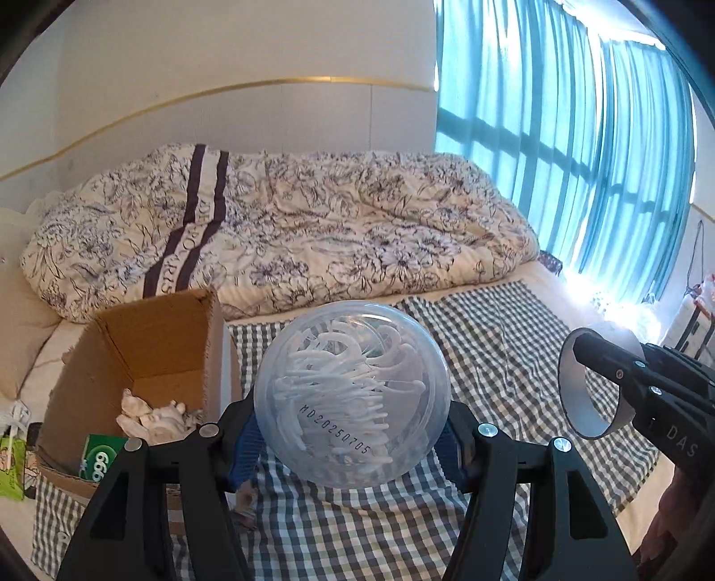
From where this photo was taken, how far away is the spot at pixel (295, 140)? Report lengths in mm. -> Roughly 1039 mm
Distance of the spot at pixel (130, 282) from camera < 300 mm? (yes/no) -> No
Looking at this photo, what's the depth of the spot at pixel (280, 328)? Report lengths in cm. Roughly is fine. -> Roughly 51 cm
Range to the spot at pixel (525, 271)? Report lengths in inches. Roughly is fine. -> Roughly 26 in
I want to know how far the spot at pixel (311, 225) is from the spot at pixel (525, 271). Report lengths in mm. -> Roughly 611 mm
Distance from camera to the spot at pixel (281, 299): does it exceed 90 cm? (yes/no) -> No
